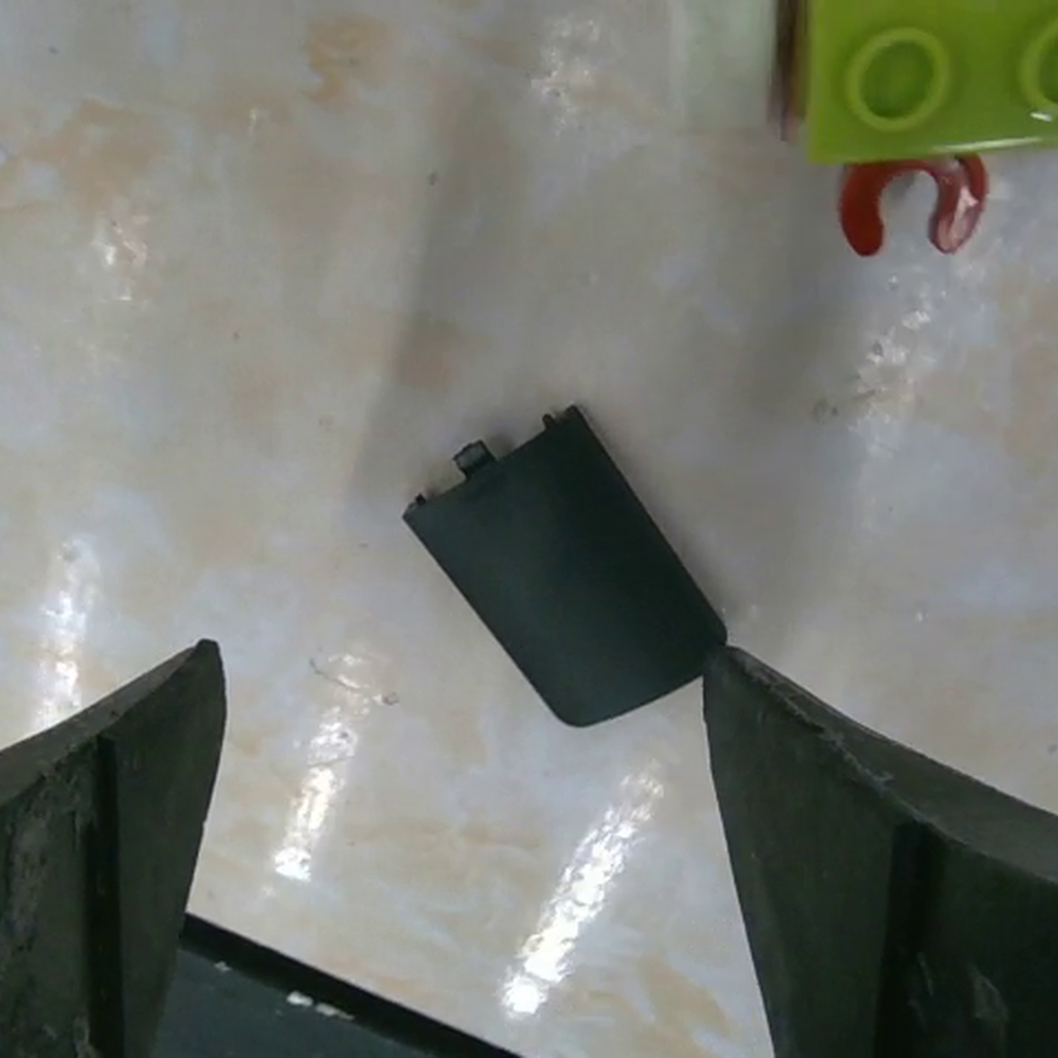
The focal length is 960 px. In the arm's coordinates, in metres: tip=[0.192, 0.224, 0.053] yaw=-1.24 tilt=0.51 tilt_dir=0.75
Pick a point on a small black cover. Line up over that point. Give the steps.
Small black cover: pixel (543, 538)
Where the gripper would land: (503, 579)
Gap right in the image: about 0.008 m
Gap up in the image: about 0.010 m
Image right, in the arm's axes = (cos(yaw), sin(yaw)) = (cos(-1.24), sin(-1.24)) = (0.325, -0.946)
Image up, in the arm's axes = (-sin(yaw), cos(yaw)) = (0.946, 0.325)
Move = gap right * image right + gap up * image up = 0.008 * (0.325, -0.946) + 0.010 * (0.946, 0.325) = (0.012, -0.004) m
New position = tip + move = (0.192, 0.224) + (0.012, -0.004) = (0.204, 0.220) m
Length of the move = sqrt(0.012^2 + (-0.004)^2) = 0.013 m
Lined up before the move (within 0.02 m)? 0.013 < 0.02, so yes
